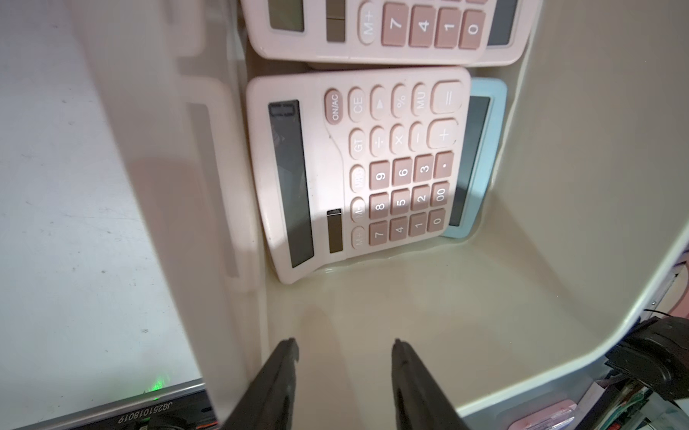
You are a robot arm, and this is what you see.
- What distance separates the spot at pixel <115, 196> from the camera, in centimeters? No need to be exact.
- approx. 17 cm
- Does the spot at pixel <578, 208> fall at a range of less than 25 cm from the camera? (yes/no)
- yes
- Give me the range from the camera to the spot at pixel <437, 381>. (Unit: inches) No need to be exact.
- approx. 5 in
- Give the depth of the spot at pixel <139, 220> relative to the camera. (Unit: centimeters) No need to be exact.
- approx. 18 cm
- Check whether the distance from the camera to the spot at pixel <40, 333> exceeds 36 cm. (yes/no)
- no
